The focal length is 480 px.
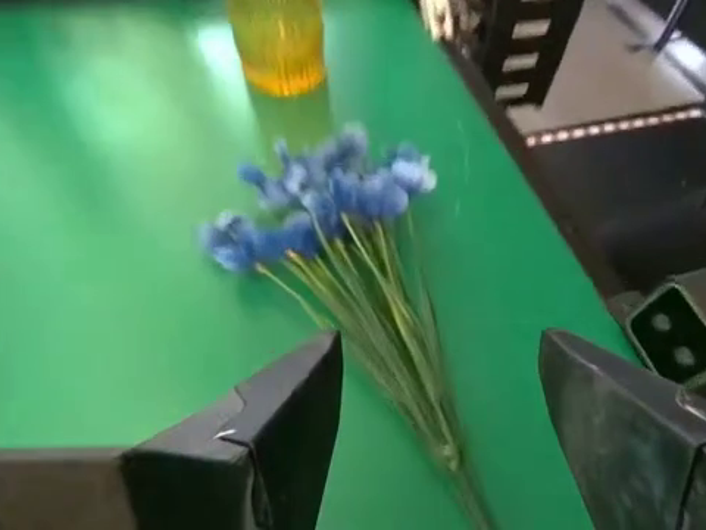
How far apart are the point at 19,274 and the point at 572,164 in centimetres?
159.9

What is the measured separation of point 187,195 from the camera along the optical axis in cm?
29.5

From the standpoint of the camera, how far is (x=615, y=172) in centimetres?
151.6

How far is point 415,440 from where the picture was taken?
0.686 ft

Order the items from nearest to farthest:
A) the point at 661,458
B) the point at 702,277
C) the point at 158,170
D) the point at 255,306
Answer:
the point at 661,458 < the point at 702,277 < the point at 255,306 < the point at 158,170

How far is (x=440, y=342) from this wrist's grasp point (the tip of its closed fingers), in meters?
0.131

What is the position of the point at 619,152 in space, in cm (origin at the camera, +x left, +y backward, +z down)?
(-93.1, -157.5, -39.3)

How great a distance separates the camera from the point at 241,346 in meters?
0.237

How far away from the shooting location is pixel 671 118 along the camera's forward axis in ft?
5.562

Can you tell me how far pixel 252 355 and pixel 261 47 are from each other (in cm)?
21.4

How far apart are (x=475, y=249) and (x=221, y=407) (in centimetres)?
21.9

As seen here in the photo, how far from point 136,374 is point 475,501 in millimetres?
163

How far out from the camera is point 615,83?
1.811 m

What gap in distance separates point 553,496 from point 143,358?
196 mm

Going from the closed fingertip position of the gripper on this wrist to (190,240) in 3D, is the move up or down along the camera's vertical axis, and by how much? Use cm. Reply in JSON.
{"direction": "up", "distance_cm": 3.4}

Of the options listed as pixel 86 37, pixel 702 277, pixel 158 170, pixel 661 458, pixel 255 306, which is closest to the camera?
pixel 661 458

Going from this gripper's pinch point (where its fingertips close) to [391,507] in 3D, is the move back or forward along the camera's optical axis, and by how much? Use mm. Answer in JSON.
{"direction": "forward", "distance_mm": 87}

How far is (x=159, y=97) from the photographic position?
1.139 ft

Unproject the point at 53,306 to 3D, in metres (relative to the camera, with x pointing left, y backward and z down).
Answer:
(0.149, -0.252, 0.021)

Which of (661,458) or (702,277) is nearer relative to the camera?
(661,458)

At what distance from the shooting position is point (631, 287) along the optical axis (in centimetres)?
25.4

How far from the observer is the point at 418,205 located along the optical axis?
0.288m

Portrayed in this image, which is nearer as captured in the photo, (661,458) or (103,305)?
(661,458)

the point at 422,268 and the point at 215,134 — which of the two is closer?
the point at 422,268

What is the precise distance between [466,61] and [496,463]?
309 millimetres

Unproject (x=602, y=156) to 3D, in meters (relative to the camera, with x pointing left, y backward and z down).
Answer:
(-0.858, -1.561, -0.373)

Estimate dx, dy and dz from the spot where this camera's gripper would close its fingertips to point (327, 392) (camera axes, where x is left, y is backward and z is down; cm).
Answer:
(2.5, 1.9, 0.3)
